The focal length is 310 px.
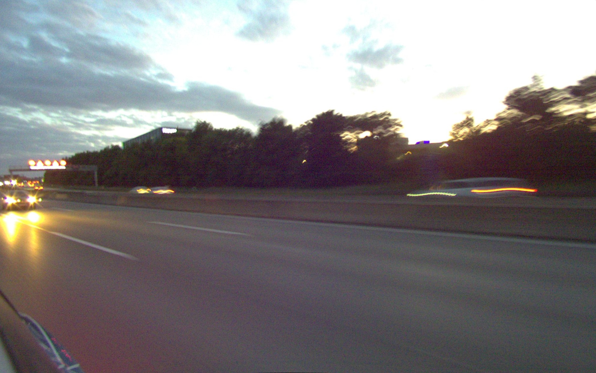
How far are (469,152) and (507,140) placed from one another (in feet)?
13.7

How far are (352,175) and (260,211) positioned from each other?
2780 cm

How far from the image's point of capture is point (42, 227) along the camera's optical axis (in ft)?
42.7

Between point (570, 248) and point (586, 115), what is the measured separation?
3320 centimetres

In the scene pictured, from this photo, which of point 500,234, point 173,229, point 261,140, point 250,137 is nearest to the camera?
point 500,234

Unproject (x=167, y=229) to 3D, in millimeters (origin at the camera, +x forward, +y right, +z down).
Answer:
(11297, -4577, 1569)

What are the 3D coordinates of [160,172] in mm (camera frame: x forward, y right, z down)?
(78876, -33793, -3192)

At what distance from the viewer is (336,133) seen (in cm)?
4257

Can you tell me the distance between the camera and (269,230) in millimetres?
10742

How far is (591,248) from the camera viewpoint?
670cm

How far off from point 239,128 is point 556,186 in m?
53.5

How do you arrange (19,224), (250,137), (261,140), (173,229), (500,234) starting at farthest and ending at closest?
(250,137), (261,140), (19,224), (173,229), (500,234)

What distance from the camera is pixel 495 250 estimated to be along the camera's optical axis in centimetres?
673

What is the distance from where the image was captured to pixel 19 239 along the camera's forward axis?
31.4ft

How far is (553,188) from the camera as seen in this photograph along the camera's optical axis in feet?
54.2

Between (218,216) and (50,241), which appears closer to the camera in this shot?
(50,241)

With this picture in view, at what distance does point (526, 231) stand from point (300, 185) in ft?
128

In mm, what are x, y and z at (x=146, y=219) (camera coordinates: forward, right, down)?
(15519, -7370, 1651)

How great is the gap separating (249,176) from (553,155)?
40.5 metres

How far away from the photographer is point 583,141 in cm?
2627

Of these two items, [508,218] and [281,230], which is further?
[281,230]

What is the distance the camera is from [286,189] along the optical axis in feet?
162

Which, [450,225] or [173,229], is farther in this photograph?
[173,229]
